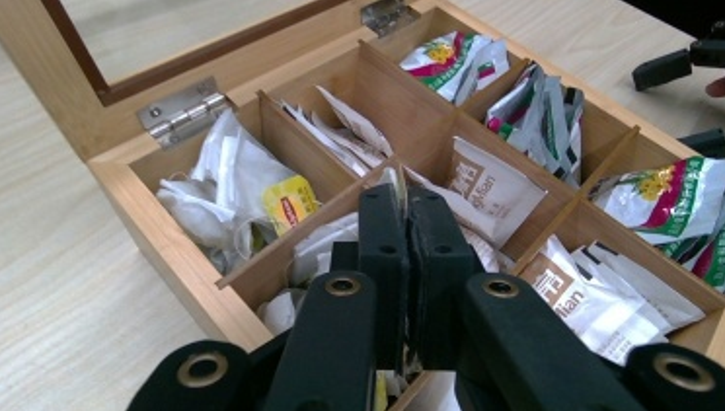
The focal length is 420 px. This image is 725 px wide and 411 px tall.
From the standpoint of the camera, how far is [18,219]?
23.3 centimetres

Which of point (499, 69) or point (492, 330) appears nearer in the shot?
point (492, 330)

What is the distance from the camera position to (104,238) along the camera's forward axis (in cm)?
23.2

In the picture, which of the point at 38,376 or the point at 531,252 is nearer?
the point at 531,252

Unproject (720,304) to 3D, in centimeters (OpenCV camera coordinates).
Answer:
(14.2, 3.9, 16.7)

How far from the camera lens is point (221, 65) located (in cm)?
19.6

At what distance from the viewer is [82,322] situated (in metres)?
0.21

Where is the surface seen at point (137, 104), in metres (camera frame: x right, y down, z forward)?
(-0.095, -0.043, 0.178)

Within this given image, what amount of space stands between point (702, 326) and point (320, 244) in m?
0.16

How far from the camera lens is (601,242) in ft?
0.62

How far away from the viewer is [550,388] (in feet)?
0.17

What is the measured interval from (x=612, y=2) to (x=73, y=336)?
21.79 inches

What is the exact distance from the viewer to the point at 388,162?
18.9 centimetres

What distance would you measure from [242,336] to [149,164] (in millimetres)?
88

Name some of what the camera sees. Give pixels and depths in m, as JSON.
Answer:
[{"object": "yellow tag", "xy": [285, 203], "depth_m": 0.185}]

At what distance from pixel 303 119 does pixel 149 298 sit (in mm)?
122

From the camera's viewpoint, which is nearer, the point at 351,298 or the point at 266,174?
the point at 351,298

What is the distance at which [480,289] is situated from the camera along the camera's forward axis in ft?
0.24
